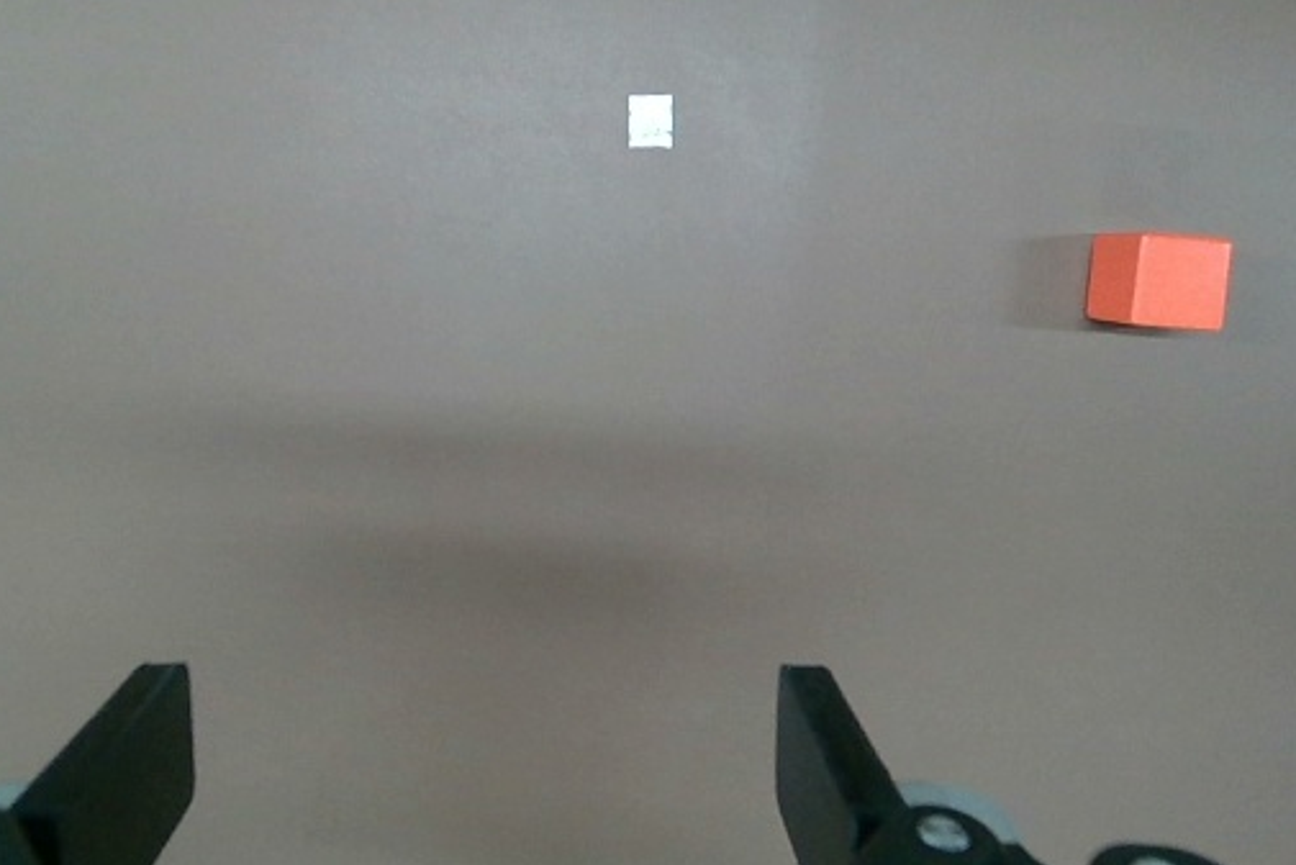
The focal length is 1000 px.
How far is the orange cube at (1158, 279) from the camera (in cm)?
53.6
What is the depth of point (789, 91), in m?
0.564
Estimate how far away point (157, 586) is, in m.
0.585
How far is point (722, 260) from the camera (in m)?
0.571
